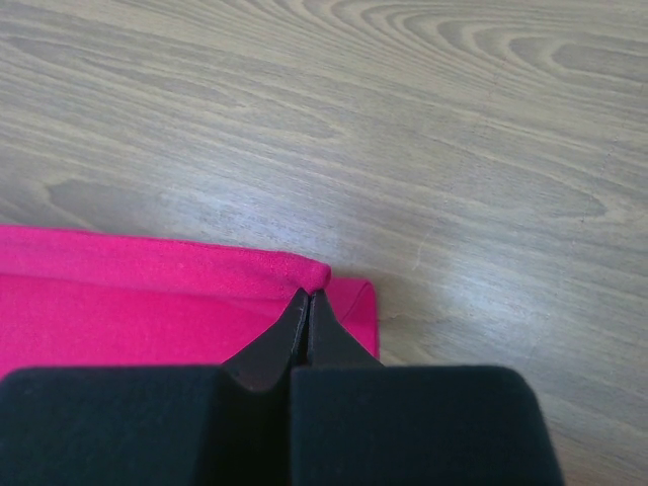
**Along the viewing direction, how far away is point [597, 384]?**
20.0cm

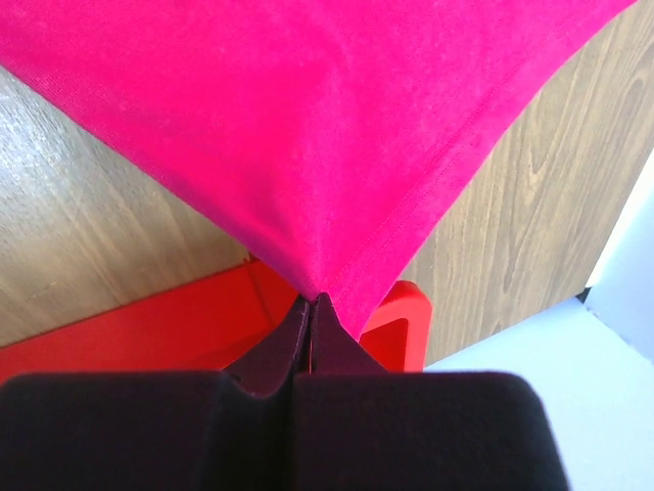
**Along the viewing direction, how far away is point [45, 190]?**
16.5cm

